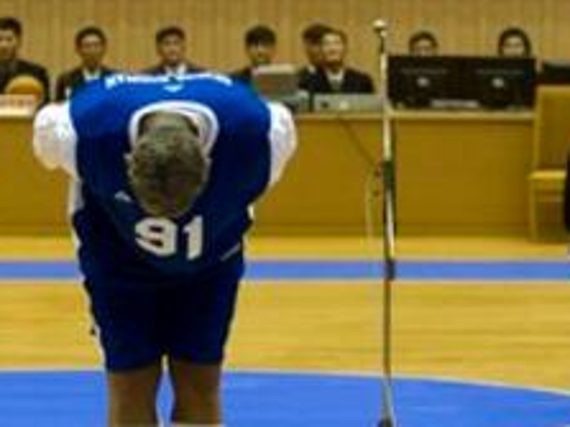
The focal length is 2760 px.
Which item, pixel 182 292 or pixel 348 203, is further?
pixel 348 203

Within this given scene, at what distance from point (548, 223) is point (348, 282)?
11.9 ft

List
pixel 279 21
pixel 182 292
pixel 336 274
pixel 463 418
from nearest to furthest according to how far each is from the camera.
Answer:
pixel 182 292 → pixel 463 418 → pixel 336 274 → pixel 279 21

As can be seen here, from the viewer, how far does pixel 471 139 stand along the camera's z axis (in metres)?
20.5

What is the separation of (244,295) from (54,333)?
236 centimetres

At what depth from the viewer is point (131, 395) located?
6893 millimetres

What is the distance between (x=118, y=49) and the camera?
2510 cm

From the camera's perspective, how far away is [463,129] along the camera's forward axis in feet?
67.3

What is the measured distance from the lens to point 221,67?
25168 millimetres

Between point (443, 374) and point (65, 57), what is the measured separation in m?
12.9

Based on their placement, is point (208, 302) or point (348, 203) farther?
point (348, 203)

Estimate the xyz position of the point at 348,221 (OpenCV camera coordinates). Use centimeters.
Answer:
(47, 6, 2054)

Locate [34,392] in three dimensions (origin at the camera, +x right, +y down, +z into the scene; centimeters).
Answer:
(-107, 76, 1180)

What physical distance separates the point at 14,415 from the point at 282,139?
189 inches

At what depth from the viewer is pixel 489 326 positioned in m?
14.5

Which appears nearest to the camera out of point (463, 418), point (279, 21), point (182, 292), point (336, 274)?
point (182, 292)

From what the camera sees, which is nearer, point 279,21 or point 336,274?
point 336,274

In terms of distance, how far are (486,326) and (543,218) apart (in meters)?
5.78

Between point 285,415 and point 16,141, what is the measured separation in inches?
355

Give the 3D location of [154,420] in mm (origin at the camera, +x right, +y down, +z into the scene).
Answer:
(-328, 521, 6971)

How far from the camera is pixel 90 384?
39.6ft

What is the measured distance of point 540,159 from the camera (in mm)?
20312

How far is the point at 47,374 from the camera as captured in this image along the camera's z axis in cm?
1239
